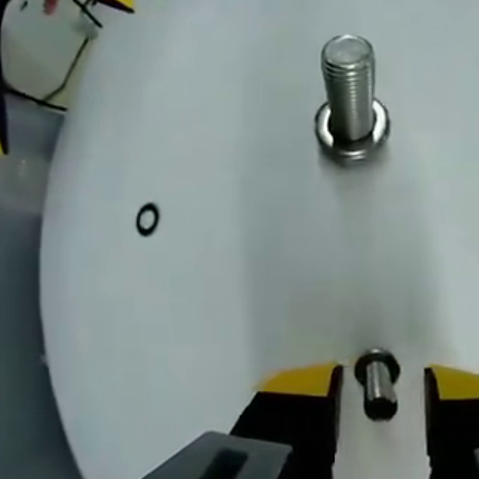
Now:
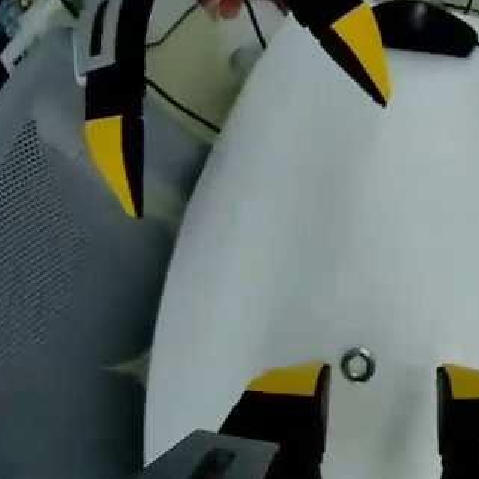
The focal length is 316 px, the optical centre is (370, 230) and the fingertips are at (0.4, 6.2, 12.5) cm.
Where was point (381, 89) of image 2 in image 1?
[132, 7]
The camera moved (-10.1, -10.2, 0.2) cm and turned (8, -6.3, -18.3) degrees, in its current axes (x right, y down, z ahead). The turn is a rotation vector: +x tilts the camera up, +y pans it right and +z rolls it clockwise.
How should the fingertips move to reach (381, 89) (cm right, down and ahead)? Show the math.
In image 1: (132, 7)
Lens distortion: too large to triangulate
Depth by eye ≈ 13.9 cm
Right of the camera ≈ 0.5 cm
Down from the camera ≈ -6.7 cm
Offset = (right, down, depth) − fingertips = (0.5, -6.7, 13.9) − (0.4, 6.2, 12.5) = (0.1, -12.9, 1.4) cm
If I closed now, would that point be between the fingertips? no
